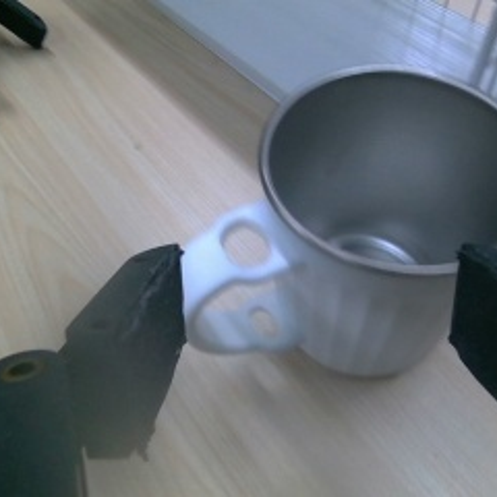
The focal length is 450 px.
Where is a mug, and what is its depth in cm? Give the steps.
Location: (402, 170)
Opposite edges: (286, 349), (460, 85)
Apparent size = sqrt((460 - 286)**2 + (349 - 85)**2) = 316 px
True size ~ 12.9 cm
Depth = focal length * true size / apparent size = 450 * 12.9 / 316 = 18.4 cm
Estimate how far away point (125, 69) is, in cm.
33.4
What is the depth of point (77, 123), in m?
0.303
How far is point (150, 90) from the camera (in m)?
0.319
